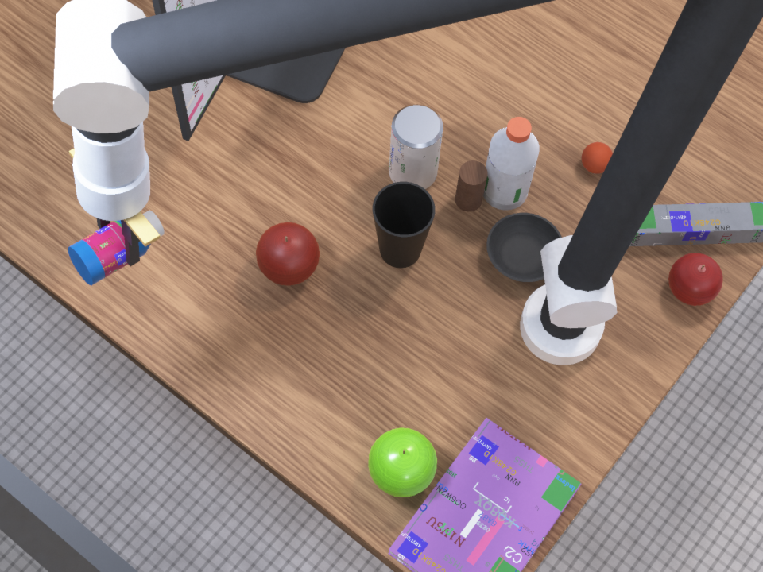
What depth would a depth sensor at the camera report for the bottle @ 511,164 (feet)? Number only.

5.3

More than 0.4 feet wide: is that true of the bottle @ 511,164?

Nope

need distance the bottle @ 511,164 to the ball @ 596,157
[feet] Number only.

0.5

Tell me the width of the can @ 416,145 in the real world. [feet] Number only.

0.2

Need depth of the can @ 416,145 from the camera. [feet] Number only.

5.3

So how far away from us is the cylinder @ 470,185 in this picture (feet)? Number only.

5.4

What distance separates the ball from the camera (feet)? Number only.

5.6

